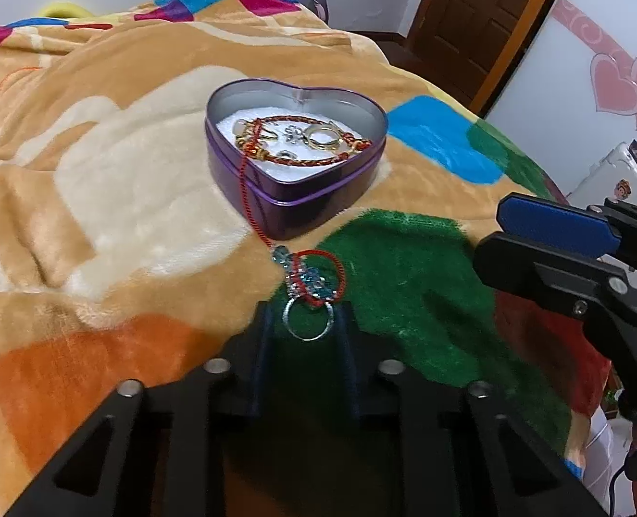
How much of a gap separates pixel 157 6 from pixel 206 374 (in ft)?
2.38

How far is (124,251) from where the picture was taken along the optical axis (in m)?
0.12

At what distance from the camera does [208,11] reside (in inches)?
15.90

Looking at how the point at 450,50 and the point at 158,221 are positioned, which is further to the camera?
the point at 450,50

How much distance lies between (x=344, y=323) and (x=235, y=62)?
214mm

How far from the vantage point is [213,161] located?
0.444 feet

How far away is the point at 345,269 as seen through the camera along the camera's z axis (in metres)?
0.13

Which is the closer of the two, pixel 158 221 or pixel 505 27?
pixel 158 221

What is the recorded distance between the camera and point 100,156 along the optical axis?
13.8cm

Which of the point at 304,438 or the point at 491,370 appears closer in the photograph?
the point at 304,438

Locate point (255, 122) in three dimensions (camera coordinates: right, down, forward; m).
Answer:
(-0.035, -0.076, 0.151)

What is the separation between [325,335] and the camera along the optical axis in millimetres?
116

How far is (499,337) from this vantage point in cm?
12.7

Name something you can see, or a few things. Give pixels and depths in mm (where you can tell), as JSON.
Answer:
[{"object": "plush blanket", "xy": [89, 196], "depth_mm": 124}, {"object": "purple heart-shaped tin", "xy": [291, 206], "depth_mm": 118}, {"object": "thin red cord", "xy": [245, 196]}, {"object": "silver ring", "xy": [307, 319]}]

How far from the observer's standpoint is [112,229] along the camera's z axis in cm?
12.1

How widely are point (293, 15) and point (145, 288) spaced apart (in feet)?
1.94

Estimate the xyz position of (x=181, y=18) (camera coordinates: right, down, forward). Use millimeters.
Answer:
(-269, -475, 394)

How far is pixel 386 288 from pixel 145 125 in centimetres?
17.7
